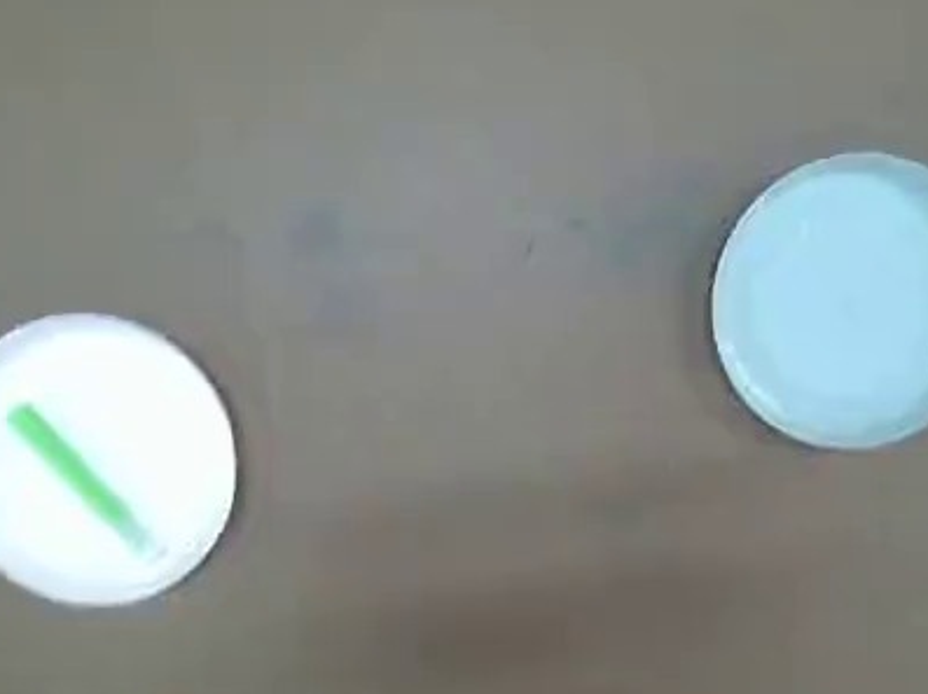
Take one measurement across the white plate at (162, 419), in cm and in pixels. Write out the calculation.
Physical span ≈ 18.6 cm
Opposite edges: (88, 314), (88, 606)
Apparent span = 606 − 314 = 292 px
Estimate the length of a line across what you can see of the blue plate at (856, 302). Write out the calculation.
Physical span ≈ 18.7 cm
Opposite edges: (855, 153), (855, 449)
Apparent span = 449 − 153 = 296 px
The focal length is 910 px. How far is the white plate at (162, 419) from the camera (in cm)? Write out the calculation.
Distance = focal length × physical span ÷ apparent span = 910 × 18.6 ÷ 292 = 58.0 cm
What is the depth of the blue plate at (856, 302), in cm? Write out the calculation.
Distance = focal length × physical span ÷ apparent span = 910 × 18.7 ÷ 296 = 57.5 cm
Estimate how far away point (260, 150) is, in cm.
56.0
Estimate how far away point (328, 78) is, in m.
0.556
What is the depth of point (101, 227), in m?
0.563
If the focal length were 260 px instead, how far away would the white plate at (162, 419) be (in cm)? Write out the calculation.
Distance = focal length × physical span ÷ apparent span = 260 × 18.6 ÷ 292 = 16.6 cm
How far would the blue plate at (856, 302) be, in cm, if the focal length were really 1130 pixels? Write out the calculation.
Distance = focal length × physical span ÷ apparent span = 1130 × 18.7 ÷ 296 = 71.4 cm
